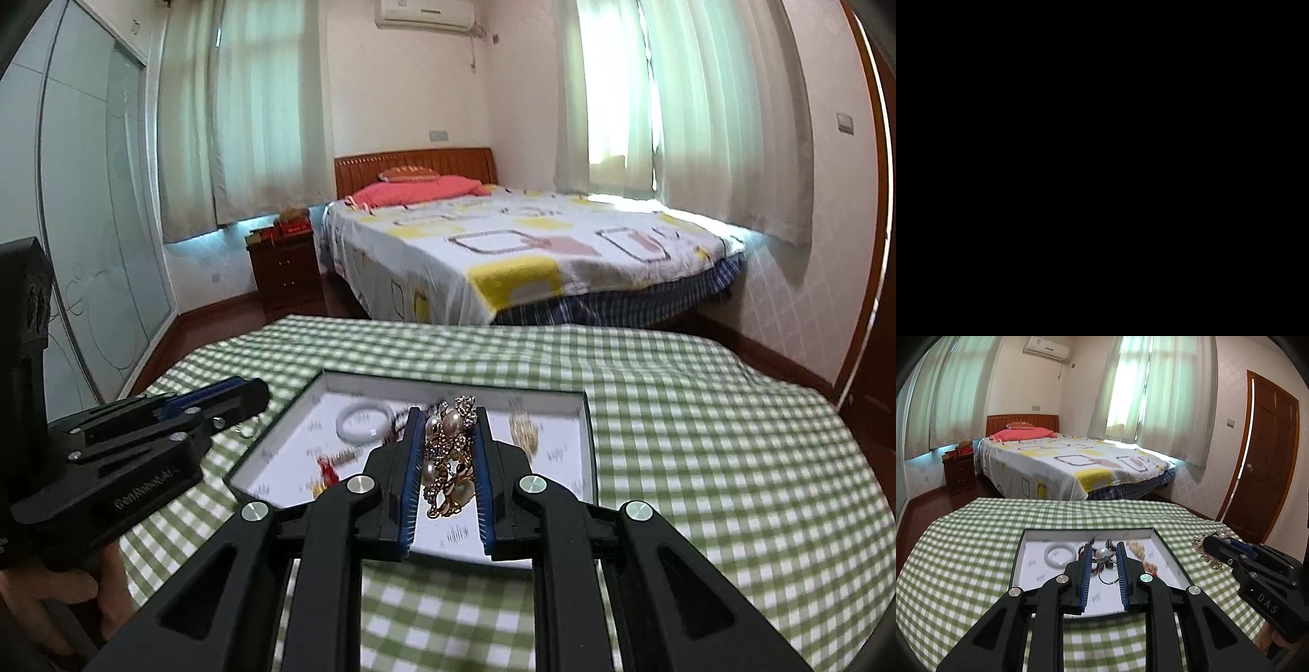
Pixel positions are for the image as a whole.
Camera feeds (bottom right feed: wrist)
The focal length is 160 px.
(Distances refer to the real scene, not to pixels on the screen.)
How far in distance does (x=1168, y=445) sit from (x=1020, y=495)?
151.5cm

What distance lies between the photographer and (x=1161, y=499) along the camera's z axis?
74.37 inches

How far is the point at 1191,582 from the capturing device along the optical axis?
256mm

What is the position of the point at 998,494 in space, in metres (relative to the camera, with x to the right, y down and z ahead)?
(-1.168, -0.157, 1.457)

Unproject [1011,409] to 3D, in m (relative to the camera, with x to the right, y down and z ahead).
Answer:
(-1.447, -1.552, 1.784)

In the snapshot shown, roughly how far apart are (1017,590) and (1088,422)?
2548 mm

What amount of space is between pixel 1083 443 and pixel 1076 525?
4.811 feet

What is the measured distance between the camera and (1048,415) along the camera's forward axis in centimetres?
232.6

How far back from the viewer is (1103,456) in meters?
1.074

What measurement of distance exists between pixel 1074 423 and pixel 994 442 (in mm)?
1387

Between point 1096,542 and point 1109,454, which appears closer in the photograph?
point 1096,542

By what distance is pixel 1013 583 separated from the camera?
211 millimetres

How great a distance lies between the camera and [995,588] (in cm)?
21.2

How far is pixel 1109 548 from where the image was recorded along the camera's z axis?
358 mm

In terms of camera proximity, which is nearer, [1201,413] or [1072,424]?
[1201,413]

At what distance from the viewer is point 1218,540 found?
0.119 meters

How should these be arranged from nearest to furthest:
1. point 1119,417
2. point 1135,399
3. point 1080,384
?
point 1135,399, point 1119,417, point 1080,384
